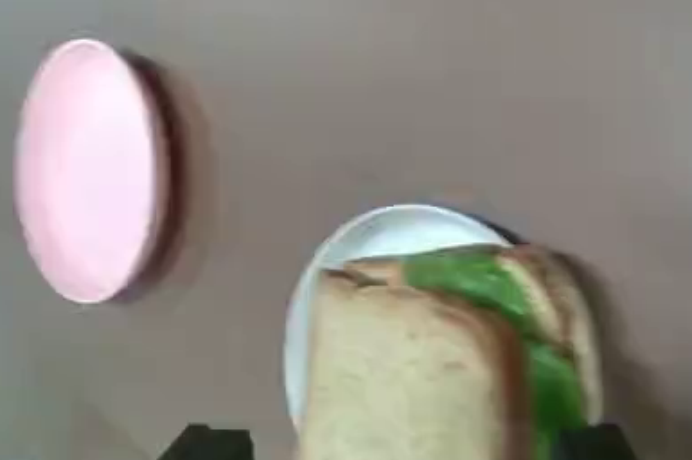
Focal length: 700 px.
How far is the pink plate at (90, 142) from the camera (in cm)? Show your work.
Physical size ≈ 19.6 cm
Edge pixels: (92, 40), (92, 302)
Size in pixels = 302 − 40 = 262 px
Distance from the camera = focal length × physical size ÷ size in pixels = 700 × 19.6 ÷ 262 = 52.4 cm
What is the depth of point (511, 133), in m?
0.336
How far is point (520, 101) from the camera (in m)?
0.333
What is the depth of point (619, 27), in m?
0.303
